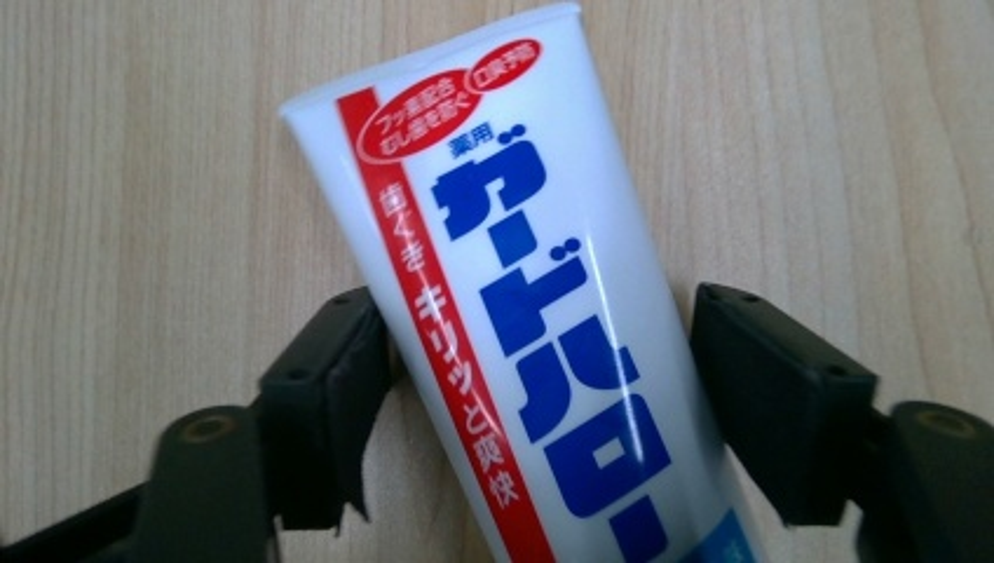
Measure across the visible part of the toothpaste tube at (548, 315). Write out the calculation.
Real span ≈ 4.2 cm
Endpoints: (409, 362), (665, 277)
Span in the image = √((665 - 409)² + (362 - 277)²) = 270 px
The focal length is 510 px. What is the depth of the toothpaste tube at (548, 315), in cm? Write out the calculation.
Depth = focal length × real span / span in the image = 510 × 4.2 / 270 = 7.9 cm
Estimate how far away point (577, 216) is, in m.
0.075
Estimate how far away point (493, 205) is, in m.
0.075
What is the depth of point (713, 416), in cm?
8.3
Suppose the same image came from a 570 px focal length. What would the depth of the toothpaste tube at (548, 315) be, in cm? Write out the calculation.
Depth = focal length × real span / span in the image = 570 × 4.2 / 270 = 8.9 cm
